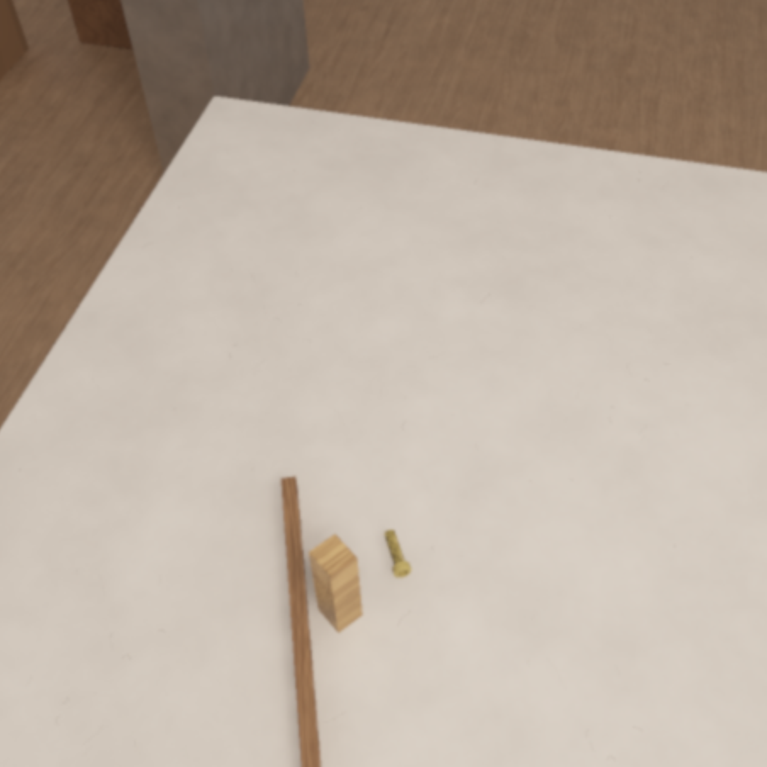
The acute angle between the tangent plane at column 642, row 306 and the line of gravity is 90°.
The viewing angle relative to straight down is 41°.
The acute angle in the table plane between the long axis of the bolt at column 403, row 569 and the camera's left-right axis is 74°.
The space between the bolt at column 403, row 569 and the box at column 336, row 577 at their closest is 3.1 cm.
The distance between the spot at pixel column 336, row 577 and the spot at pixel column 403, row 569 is 7.5 cm.
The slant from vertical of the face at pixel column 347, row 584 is 0°.
